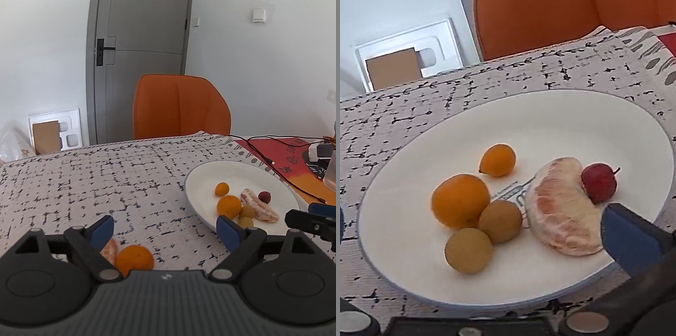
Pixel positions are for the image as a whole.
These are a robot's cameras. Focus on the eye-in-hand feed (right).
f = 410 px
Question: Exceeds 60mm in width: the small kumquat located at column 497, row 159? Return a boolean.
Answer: false

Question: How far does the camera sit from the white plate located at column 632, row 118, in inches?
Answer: Relative to the camera, the white plate located at column 632, row 118 sits at a depth of 10.5in.

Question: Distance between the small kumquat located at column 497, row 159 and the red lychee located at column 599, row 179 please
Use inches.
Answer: The distance of the small kumquat located at column 497, row 159 from the red lychee located at column 599, row 179 is about 3.3in.

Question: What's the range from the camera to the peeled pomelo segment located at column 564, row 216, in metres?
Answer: In camera coordinates, the peeled pomelo segment located at column 564, row 216 has a depth of 0.223m.

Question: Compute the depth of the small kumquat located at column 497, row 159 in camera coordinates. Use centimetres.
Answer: The small kumquat located at column 497, row 159 has a depth from the camera of 29.8cm.

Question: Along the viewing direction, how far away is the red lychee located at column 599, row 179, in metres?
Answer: From the viewpoint of this photo, the red lychee located at column 599, row 179 is 0.239m away.

